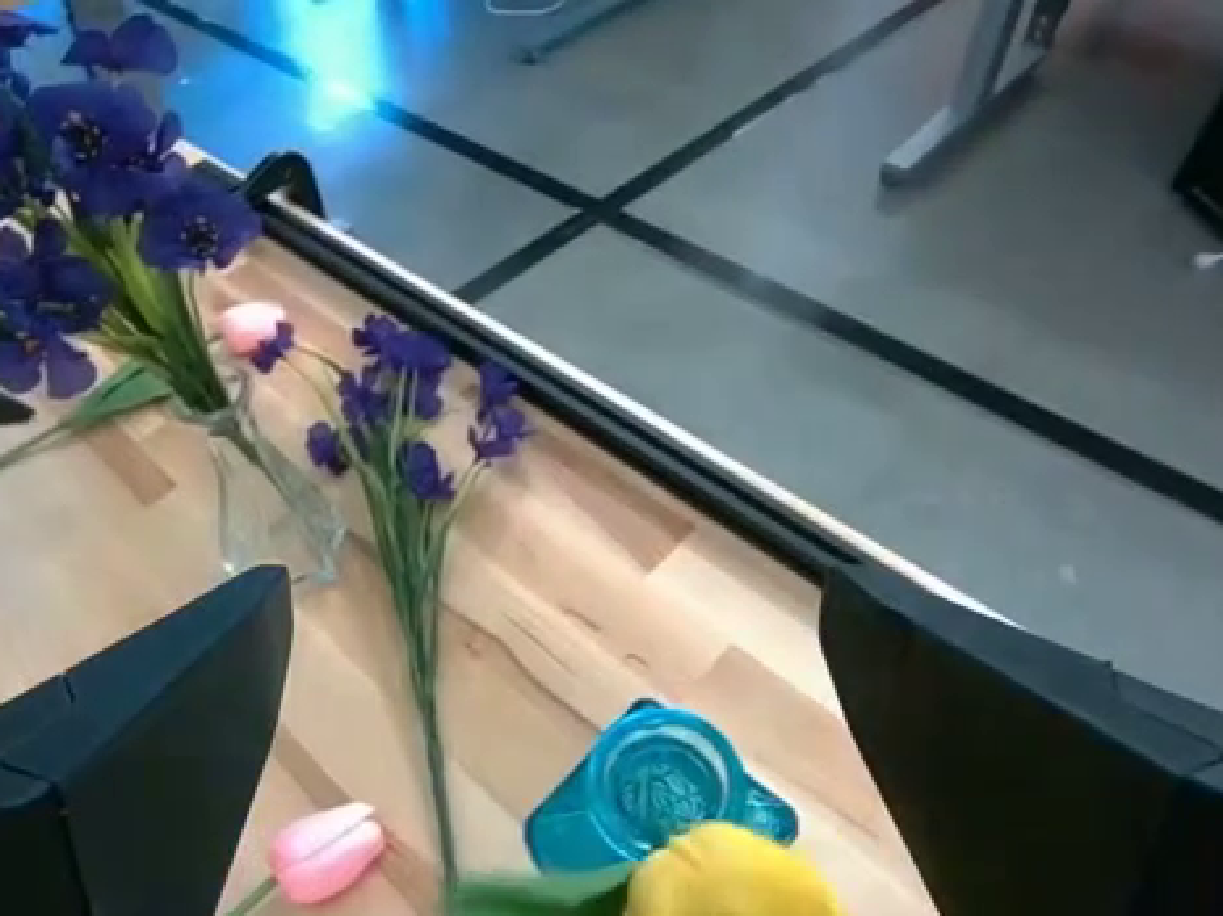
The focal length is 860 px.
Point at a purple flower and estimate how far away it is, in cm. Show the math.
Pixel: (137, 51)
Edges: (75, 40), (175, 45)
Apparent size = sqrt((175 - 75)**2 + (45 - 40)**2) = 100 px
True size ~ 2.9 cm
Distance from the camera = focal length * true size / apparent size = 860 * 2.9 / 100 = 24.9 cm
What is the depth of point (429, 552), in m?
0.441
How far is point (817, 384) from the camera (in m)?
1.617
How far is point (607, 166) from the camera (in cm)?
215.4
